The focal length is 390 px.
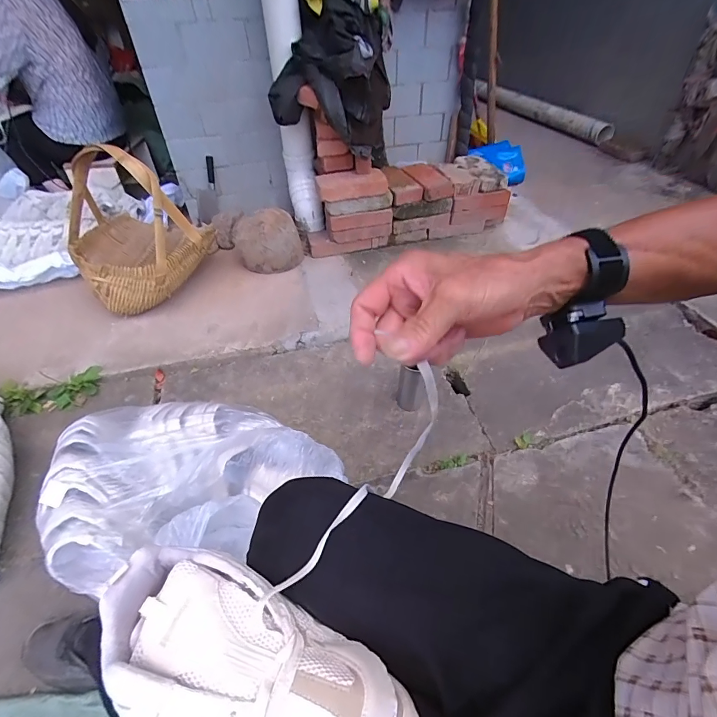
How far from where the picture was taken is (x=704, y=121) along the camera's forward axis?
5.730 ft

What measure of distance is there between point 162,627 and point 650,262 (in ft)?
1.456

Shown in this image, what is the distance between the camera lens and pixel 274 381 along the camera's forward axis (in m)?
1.103

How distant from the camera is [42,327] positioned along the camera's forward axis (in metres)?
1.281

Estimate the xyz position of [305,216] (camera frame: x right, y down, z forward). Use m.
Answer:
(-0.209, -0.564, 1.555)

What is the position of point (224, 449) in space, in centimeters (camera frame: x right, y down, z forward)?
(-25.0, 17.0, 73.1)

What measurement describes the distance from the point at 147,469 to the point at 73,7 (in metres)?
1.718

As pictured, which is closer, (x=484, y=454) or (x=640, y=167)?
(x=484, y=454)

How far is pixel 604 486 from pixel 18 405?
1.451 metres

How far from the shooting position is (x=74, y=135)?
1.641m

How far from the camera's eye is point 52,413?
102.5 centimetres

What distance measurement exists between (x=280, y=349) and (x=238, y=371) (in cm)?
13.8

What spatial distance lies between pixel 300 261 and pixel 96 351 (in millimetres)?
724

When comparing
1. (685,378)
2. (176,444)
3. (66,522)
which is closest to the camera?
(66,522)

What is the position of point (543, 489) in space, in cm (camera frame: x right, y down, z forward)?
(40.1, 28.5, 84.8)

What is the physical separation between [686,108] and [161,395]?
2481mm

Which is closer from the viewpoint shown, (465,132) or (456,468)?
(456,468)

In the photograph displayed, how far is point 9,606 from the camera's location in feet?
2.360

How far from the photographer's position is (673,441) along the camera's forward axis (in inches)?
37.39

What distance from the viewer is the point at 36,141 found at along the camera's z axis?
1.567 meters

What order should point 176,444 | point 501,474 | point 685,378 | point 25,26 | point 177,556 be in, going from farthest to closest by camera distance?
point 25,26, point 685,378, point 501,474, point 176,444, point 177,556

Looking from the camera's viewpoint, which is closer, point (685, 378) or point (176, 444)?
point (176, 444)

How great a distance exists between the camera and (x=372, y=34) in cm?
125.0
